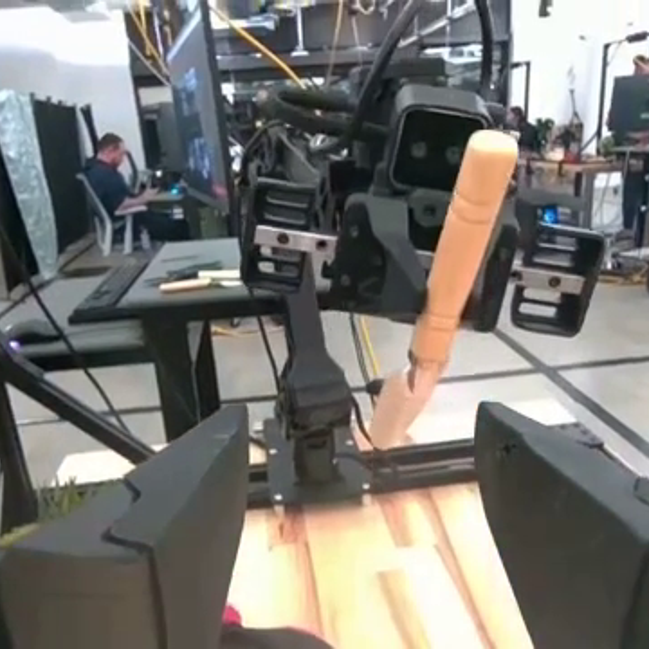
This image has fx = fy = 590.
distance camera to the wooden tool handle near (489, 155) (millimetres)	191
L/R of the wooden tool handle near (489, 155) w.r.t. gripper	right
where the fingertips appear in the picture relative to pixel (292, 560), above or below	above
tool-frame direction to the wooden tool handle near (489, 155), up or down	up
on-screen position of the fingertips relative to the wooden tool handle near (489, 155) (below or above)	below
